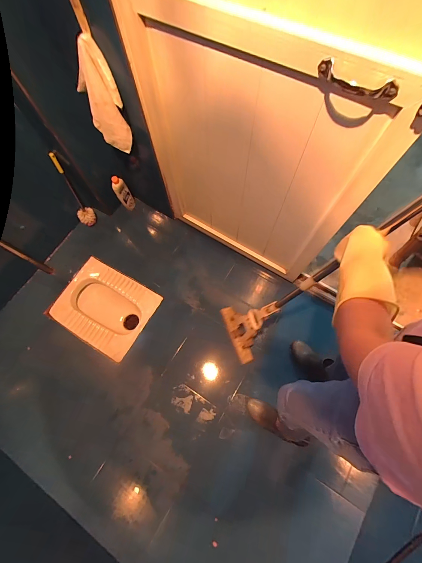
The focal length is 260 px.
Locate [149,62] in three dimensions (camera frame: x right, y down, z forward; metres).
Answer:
(-0.178, -0.640, 0.755)

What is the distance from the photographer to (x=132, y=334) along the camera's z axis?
1.305m

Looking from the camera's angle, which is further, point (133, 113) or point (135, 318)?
point (135, 318)

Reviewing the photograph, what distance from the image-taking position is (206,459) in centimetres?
109.6

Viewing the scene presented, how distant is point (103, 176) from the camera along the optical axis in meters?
1.341

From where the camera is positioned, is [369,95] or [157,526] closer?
[369,95]

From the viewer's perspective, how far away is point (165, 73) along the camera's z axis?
2.516ft

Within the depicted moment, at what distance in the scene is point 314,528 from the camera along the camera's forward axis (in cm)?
102.0

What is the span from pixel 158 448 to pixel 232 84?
1.342 meters

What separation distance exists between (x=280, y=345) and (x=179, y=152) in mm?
981

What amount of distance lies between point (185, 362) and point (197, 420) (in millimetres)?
258

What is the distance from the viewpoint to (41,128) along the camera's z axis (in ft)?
3.711

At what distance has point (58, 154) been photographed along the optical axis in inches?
48.64

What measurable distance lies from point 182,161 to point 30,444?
1402 mm

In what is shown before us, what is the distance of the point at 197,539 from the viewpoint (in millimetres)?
999

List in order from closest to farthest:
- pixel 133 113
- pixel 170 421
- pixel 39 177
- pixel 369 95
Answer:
pixel 369 95 < pixel 133 113 < pixel 170 421 < pixel 39 177

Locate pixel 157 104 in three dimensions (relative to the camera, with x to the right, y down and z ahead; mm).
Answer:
(-187, -617, 905)

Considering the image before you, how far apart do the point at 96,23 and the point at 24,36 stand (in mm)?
414

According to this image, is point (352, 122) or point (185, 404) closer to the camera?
point (352, 122)

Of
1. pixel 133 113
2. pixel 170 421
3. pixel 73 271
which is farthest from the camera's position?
pixel 73 271

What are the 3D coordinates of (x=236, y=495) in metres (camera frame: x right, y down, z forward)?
(0.105, 0.876, 1.061)

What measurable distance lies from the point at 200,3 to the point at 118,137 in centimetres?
56.4

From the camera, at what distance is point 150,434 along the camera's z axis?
1143 millimetres
